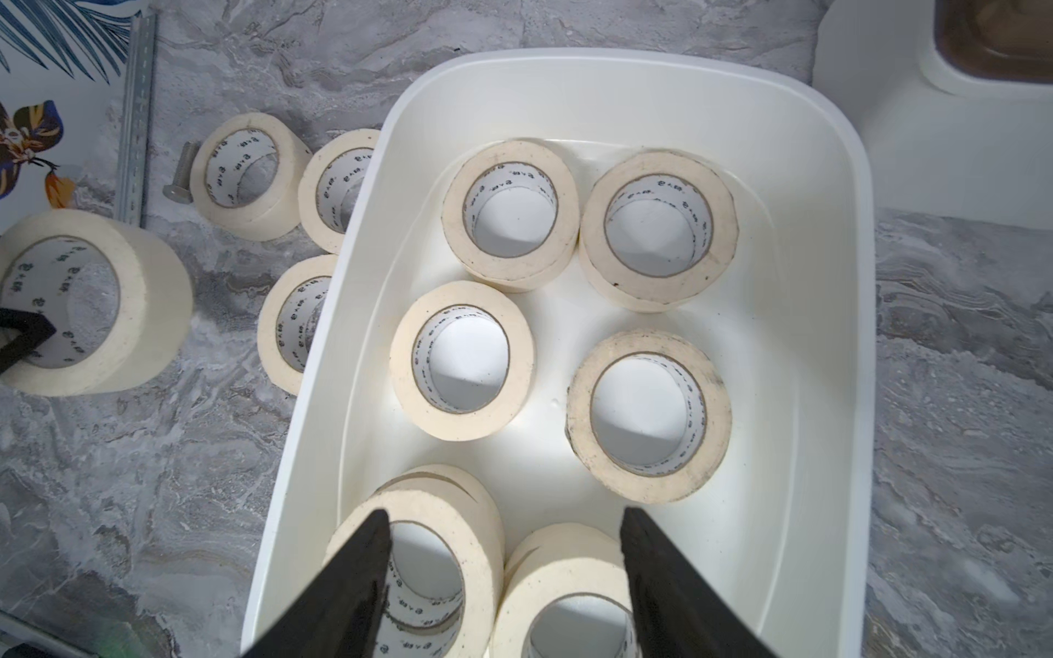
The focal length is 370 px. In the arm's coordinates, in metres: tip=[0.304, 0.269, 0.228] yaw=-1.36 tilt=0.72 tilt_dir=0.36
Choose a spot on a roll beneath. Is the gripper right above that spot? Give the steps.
Roll beneath: at (667, 481)
Spot straight below the gripper: (545, 457)
Gap right in the picture ≈ 0.085 m
Gap up in the picture ≈ -0.010 m
Picture right, in the arm's axes = (cos(yaw), sin(yaw)) = (cos(-1.36), sin(-1.36)) = (0.209, -0.978)
Picture up, in the arm's axes = (-sin(yaw), cos(yaw)) = (0.978, 0.209)
Move = gap right · picture right + gap up · picture up = 0.085 · (0.209, -0.978) + (-0.010) · (0.978, 0.209) = (0.008, -0.085) m
Target = tip + move = (0.304, 0.269) + (0.008, -0.085) = (0.312, 0.184) m
Distance to move = √(0.008² + (-0.085)²) = 0.085 m
Lined up (within 0.02 m)? 0.085 ≥ 0.02, so no
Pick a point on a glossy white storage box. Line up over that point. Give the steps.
Glossy white storage box: at (769, 531)
Spot straight below the gripper: (545, 457)
Gap right in the picture ≈ 0.150 m
Gap up in the picture ≈ -0.038 m
Picture right, in the arm's axes = (cos(yaw), sin(yaw)) = (cos(-1.36), sin(-1.36)) = (0.209, -0.978)
Picture up, in the arm's axes = (-sin(yaw), cos(yaw)) = (0.978, 0.209)
Move = gap right · picture right + gap up · picture up = 0.150 · (0.209, -0.978) + (-0.038) · (0.978, 0.209) = (-0.006, -0.155) m
Target = tip + move = (0.304, 0.269) + (-0.006, -0.155) = (0.298, 0.114) m
Distance to move = √((-0.006)² + (-0.155)²) = 0.155 m
Already lined up (within 0.02 m)? 0.155 ≥ 0.02, so no
